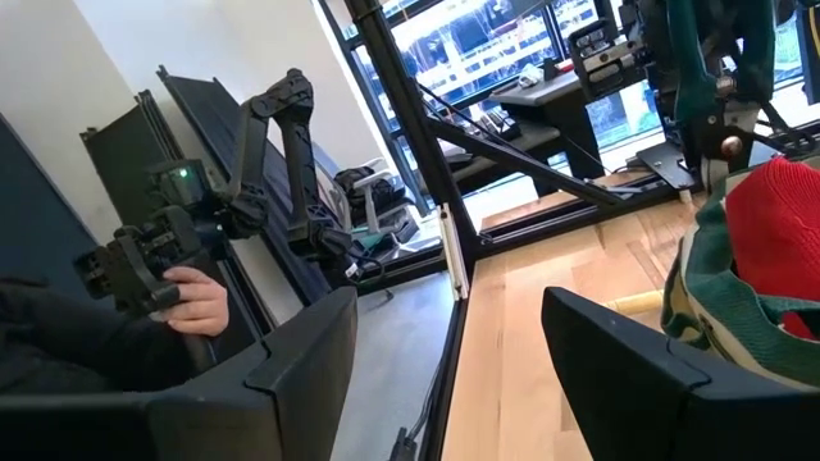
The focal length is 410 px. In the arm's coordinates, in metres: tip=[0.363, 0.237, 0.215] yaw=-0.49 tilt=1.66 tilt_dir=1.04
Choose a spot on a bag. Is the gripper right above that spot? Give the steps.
Bag: at (721, 318)
Going straight down, the gripper lands: below the picture
Offset right in the picture: about 0.094 m
Offset up in the picture: about 0.065 m
Picture right, in the arm's axes = (cos(yaw), sin(yaw)) = (cos(-0.49), sin(-0.49)) = (0.882, -0.471)
Picture up, in the arm's axes = (-sin(yaw), cos(yaw)) = (0.471, 0.882)
Move = offset right * picture right + offset up * picture up = 0.094 * (0.882, -0.471) + 0.065 * (0.471, 0.882) = (0.114, 0.013) m
Goal = tip + move = (0.363, 0.237) + (0.114, 0.013) = (0.477, 0.250) m
Length of the move = sqrt(0.114^2 + 0.013^2) = 0.115 m
Lined up (within 0.02 m)? 0.115 >= 0.02, so no
